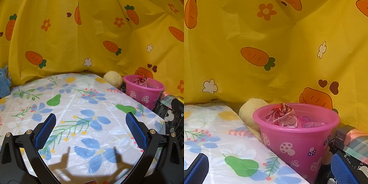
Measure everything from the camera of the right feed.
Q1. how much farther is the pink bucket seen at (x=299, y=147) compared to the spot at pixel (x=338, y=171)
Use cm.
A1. 22.9 cm.

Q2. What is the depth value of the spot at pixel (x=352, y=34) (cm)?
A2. 43.4 cm.

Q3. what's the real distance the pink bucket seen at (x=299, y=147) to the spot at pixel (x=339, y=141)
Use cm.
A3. 20.9 cm.

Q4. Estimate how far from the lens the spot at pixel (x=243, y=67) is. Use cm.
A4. 67.1 cm.

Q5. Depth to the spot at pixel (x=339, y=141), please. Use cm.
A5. 44.7 cm.

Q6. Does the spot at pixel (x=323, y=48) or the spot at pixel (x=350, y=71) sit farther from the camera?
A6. The spot at pixel (x=323, y=48).

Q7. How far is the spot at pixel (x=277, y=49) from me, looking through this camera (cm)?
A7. 68.8 cm.

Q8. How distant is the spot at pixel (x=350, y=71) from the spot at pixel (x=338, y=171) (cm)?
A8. 46.4 cm.

